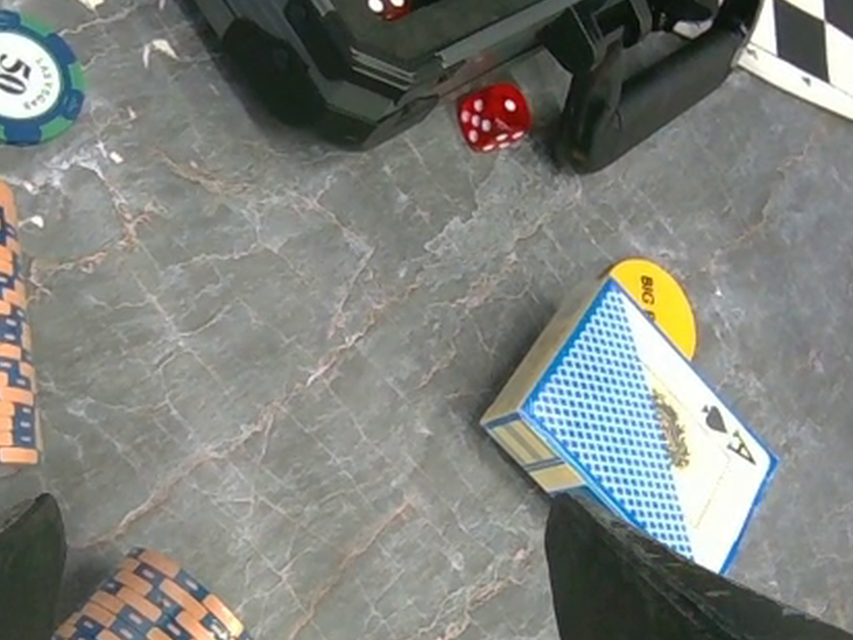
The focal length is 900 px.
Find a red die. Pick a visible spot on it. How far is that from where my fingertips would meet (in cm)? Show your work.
Where the fingertips would meet: pixel (305, 521), depth ≈ 14.9 cm
Red die: pixel (493, 106), depth ≈ 30.7 cm
Forward = object depth − fingertip depth = 30.7 − 14.9 = 15.8 cm
Right of the fingertips ≈ 6.3 cm
Down from the fingertips ≈ -12.2 cm
Straight-line distance = √(forward² + right² + down²) = √(15.8² + 6.3² + (-12.2)²) = 20.9 cm
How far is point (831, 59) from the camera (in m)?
0.436
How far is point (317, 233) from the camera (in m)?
0.283
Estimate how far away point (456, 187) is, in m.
0.312
